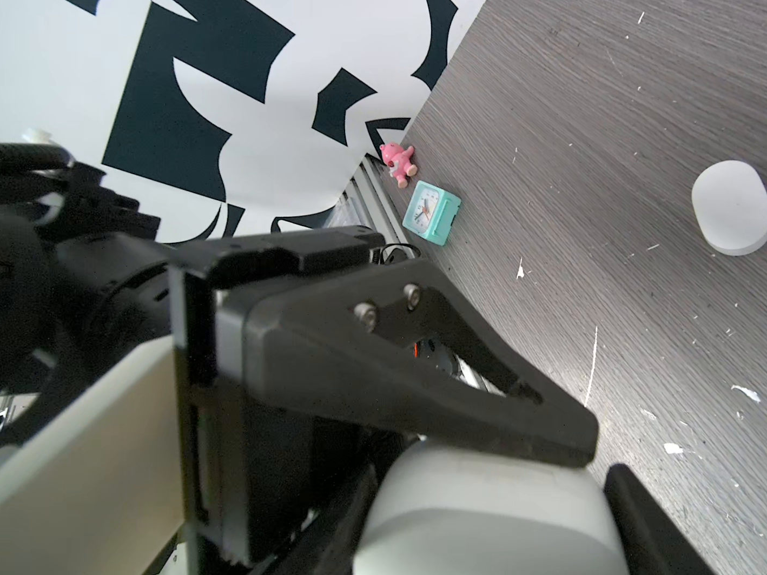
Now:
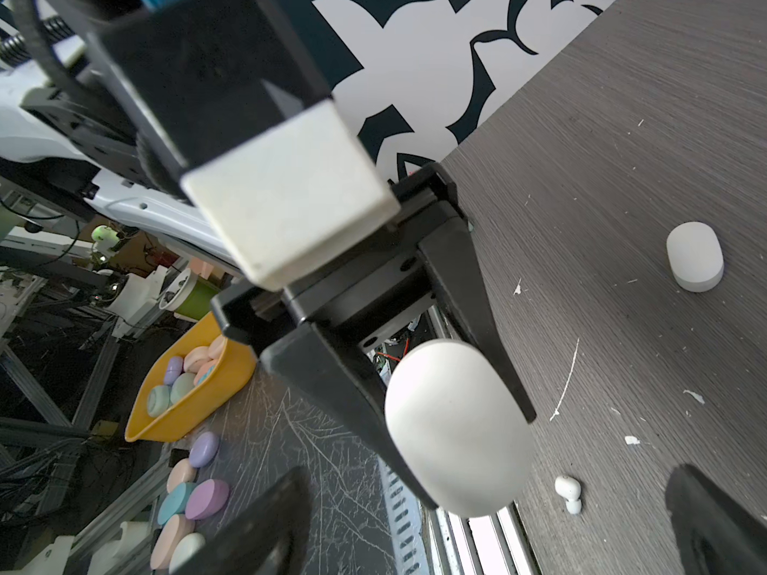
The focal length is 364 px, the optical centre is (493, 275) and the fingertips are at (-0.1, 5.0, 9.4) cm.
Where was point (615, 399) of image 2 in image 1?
[647, 399]
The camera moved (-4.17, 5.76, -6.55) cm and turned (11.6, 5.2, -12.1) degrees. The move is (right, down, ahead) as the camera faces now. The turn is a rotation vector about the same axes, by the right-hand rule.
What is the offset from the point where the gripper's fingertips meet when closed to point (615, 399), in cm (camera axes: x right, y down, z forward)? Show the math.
Match in image 1: (647, 399)
Lens distortion: small
Corrected for the turn = (647, 399) rotated by (-11.6, -5.2, 12.1) degrees = (584, 512)
Shift in y = 512 - 399 = 113 px
Pixels from centre = 512 - 275 = 237 px
Depth = (focal length * move down - pixels from centre * move ahead) / shift = (364 * 5.76 - 237 * (-6.55)) / 113 = (2096.64 - (-1552.35)) / 113 = 3648.99 / 113 = 32.3 cm
Right of the camera ~ 10.8 cm
Down from the camera ~ 10.3 cm
Offset = (right, down, depth) - fingertips = (10.8, 10.3, 32.3) - (-0.1, 5.0, 9.4) = (10.9, 5.3, 22.9) cm
Between the fingers? no
